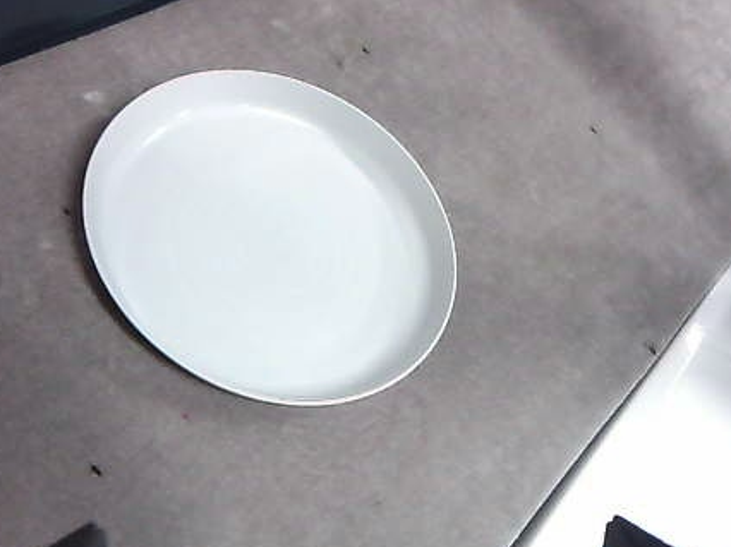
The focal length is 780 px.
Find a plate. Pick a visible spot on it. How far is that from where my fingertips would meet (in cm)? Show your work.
Where the fingertips would meet: at (364, 541), depth ≈ 12.3 cm
Plate: at (268, 234), depth ≈ 39.2 cm
Ahead = object depth - fingertip depth = 39.2 - 12.3 = 26.9 cm
Right of the fingertips ≈ -4.6 cm
Down from the fingertips ≈ -9.0 cm
Distance = sqrt(ahead^2 + right^2 + down^2) = sqrt(26.9^2 + (-4.6)^2 + (-9.0)^2) = 28.7 cm
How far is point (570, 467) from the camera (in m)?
0.411
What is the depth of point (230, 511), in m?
0.332
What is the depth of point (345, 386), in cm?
36.9
